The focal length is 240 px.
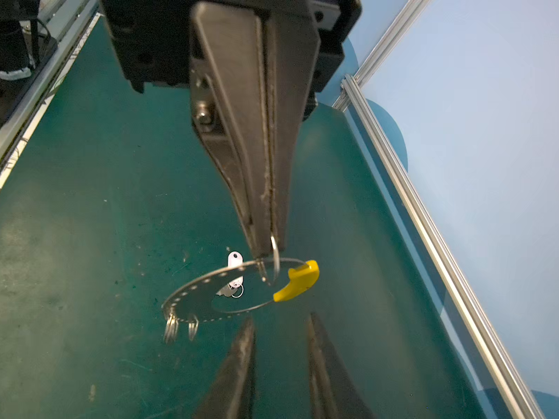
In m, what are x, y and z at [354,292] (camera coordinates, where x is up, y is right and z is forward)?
(-0.133, 0.132, 0.425)

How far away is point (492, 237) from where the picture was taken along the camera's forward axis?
459 millimetres

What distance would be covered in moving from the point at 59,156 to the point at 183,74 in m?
0.313

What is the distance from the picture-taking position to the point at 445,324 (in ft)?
1.623

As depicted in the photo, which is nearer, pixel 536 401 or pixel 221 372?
pixel 221 372

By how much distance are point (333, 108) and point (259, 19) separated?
823 mm

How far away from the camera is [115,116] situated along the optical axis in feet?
1.195

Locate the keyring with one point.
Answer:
(194,293)

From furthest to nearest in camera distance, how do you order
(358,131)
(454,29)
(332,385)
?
(358,131) → (454,29) → (332,385)

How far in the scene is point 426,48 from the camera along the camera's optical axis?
0.585 m

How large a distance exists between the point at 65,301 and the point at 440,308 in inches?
24.50

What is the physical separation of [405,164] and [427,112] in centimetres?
12.6

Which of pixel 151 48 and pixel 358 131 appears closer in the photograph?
pixel 151 48

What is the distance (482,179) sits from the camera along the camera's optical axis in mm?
476

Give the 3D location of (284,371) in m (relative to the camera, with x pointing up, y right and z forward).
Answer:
(-0.187, 0.006, 0.307)

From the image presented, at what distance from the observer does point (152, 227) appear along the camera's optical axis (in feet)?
1.025

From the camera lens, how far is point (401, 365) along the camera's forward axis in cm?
39.5

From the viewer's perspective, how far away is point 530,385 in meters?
0.410
